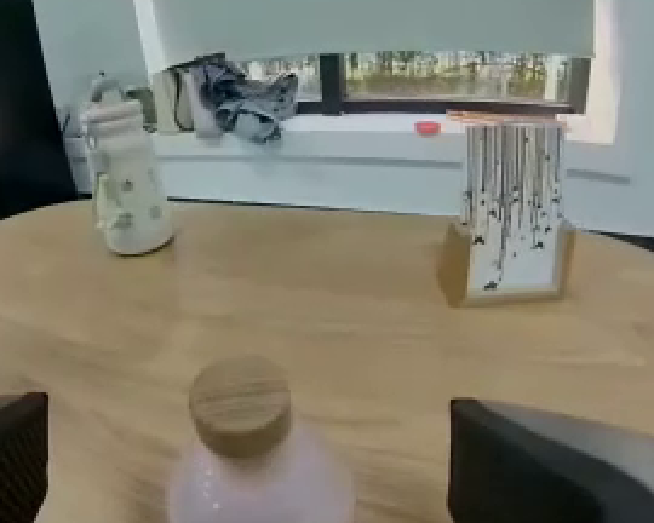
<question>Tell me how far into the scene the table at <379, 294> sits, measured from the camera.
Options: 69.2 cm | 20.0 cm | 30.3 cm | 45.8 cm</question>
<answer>30.3 cm</answer>
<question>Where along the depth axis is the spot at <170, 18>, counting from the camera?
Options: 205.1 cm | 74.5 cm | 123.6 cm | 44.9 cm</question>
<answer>123.6 cm</answer>
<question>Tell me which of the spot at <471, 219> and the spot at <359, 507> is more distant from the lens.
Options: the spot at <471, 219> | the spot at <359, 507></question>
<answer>the spot at <471, 219></answer>
